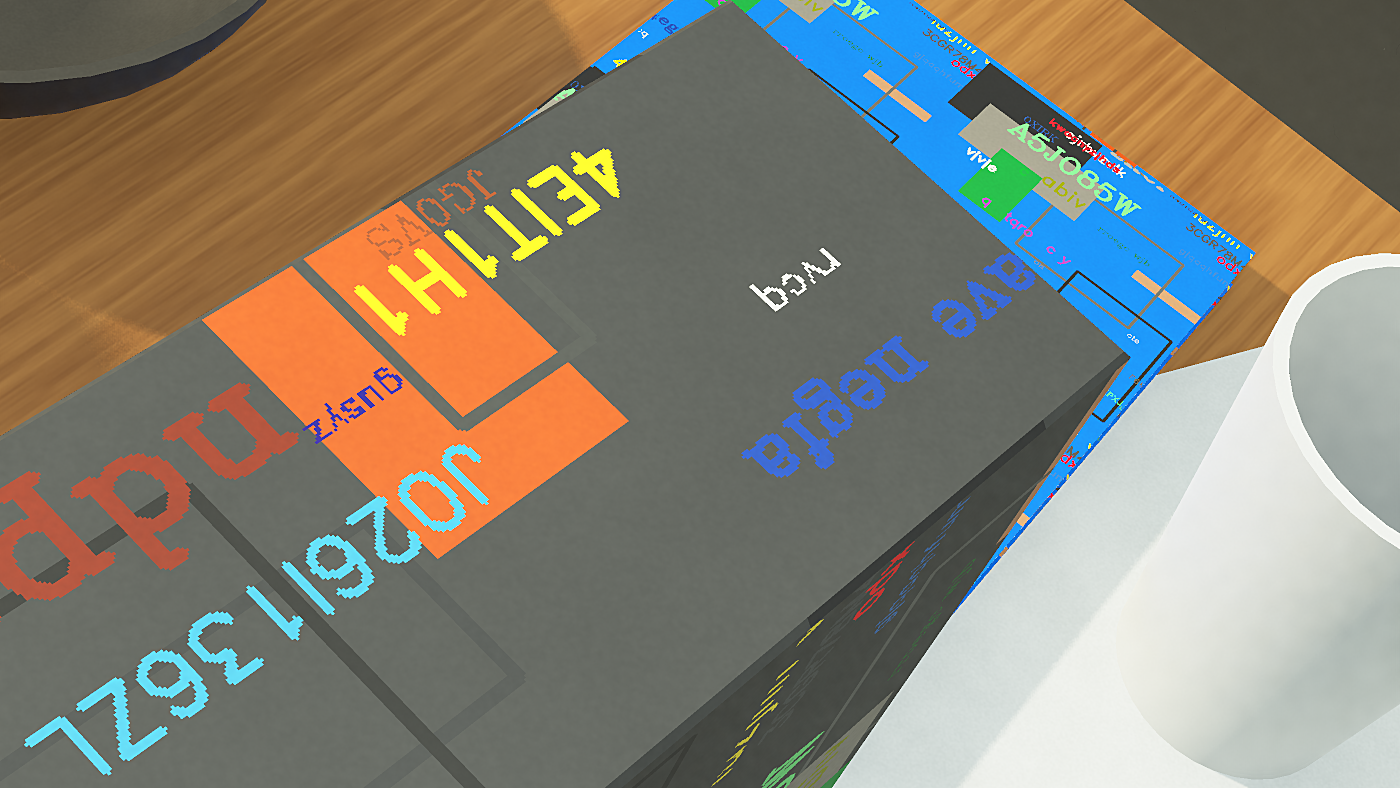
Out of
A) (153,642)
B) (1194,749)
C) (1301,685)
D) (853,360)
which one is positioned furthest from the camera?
(1194,749)

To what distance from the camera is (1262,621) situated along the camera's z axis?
445mm

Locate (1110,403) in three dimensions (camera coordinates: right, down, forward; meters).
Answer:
(0.086, 0.002, 0.519)

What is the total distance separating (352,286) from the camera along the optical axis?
0.775 ft

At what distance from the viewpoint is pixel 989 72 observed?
0.57 meters

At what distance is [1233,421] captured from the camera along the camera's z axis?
17.48 inches

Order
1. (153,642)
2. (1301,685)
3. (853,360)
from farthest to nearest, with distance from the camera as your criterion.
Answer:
1. (1301,685)
2. (853,360)
3. (153,642)

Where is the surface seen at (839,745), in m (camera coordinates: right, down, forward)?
(0.018, 0.044, 0.311)

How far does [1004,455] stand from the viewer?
0.25m

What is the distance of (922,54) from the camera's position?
564 mm

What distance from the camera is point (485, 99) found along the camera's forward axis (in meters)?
0.54

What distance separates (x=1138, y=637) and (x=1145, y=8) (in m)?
1.64

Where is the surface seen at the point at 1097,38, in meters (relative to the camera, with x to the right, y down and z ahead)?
(0.097, -0.087, 0.604)

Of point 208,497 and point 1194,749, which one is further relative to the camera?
point 1194,749

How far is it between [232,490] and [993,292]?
84 mm

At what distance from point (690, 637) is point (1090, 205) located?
34.5cm

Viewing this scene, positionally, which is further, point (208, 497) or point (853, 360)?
point (853, 360)

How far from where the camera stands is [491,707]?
0.21m

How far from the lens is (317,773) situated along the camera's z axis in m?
0.21

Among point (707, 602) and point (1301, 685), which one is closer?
point (707, 602)

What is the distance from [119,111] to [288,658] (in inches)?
12.61

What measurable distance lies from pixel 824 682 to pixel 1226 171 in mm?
357

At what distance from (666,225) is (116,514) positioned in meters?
0.07
